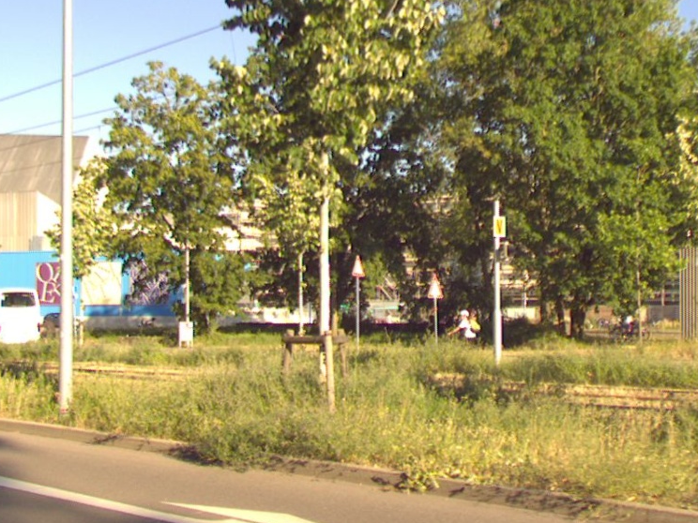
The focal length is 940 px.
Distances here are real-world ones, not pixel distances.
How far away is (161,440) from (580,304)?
31293 mm

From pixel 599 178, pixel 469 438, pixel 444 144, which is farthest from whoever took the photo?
pixel 444 144

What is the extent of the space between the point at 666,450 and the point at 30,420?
7931 millimetres

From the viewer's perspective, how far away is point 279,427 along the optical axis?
8198 millimetres

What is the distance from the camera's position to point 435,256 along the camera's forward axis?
48.3m

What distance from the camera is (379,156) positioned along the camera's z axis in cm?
4886

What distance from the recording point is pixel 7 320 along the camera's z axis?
4957 cm

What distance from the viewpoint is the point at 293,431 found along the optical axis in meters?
8.31

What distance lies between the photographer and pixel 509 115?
36229 mm

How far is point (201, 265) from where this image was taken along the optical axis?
45.6 m

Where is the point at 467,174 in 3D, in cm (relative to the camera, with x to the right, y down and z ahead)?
(500, -353, 3933)

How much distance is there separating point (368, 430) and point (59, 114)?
21.3 feet

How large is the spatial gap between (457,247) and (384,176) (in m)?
5.70

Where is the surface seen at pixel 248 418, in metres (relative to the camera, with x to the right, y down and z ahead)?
(-0.91, 1.38, 8.43)

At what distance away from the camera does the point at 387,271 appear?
44.5 m

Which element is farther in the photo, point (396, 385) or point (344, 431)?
point (396, 385)

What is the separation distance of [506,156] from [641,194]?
6.14m

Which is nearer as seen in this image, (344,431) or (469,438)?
(344,431)

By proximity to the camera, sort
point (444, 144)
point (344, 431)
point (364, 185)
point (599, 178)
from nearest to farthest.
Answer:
point (344, 431) < point (599, 178) < point (364, 185) < point (444, 144)

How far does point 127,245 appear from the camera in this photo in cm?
4782

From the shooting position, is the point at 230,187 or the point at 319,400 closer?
the point at 319,400

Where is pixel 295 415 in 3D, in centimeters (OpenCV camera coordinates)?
(-49, 140, 868)

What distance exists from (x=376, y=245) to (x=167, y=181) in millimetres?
11238
